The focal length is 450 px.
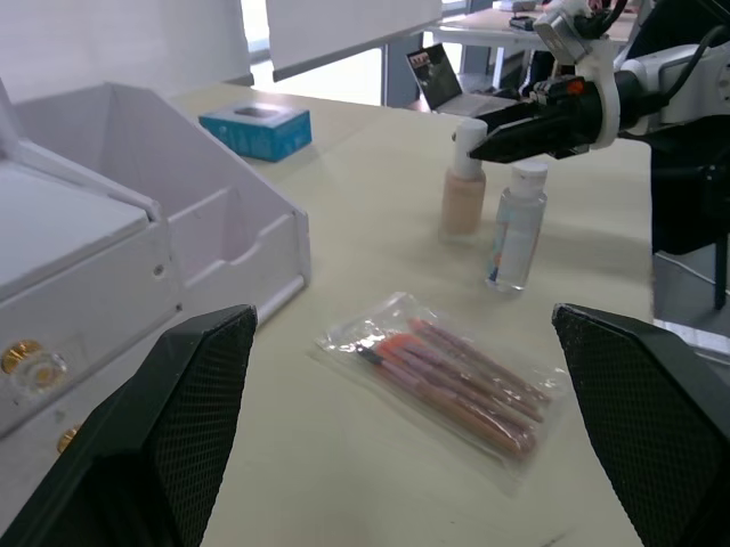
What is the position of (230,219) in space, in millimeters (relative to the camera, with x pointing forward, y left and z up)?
(335, 98, 37)

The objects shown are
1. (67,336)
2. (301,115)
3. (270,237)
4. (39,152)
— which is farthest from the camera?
(301,115)

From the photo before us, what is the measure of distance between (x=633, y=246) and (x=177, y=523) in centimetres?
42.5

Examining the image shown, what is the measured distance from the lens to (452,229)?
0.41 metres

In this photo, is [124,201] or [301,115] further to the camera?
[301,115]

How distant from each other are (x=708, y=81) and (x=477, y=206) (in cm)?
18.9

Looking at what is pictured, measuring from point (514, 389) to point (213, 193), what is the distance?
0.25 meters

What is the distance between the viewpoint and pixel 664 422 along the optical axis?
67mm

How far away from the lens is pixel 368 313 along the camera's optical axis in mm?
330

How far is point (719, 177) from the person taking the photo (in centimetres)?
83.0

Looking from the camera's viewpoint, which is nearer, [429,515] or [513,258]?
[429,515]

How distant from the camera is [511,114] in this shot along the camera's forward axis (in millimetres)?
380

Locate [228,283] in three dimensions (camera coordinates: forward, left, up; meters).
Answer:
(0.280, 0.084, -0.009)

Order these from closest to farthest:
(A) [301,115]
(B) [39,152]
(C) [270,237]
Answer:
(B) [39,152] < (C) [270,237] < (A) [301,115]

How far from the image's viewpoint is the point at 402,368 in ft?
0.92

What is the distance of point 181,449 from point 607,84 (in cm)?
37.5

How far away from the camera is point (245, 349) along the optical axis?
3.76 inches

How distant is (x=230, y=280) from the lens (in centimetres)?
28.2

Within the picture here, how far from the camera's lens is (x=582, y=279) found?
356 millimetres

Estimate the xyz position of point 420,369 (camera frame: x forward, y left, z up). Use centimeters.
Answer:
(28.0, -3.6, -6.3)

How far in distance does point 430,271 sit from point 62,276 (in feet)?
0.86

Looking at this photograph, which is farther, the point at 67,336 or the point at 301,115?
the point at 301,115

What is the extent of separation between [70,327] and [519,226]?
0.887ft
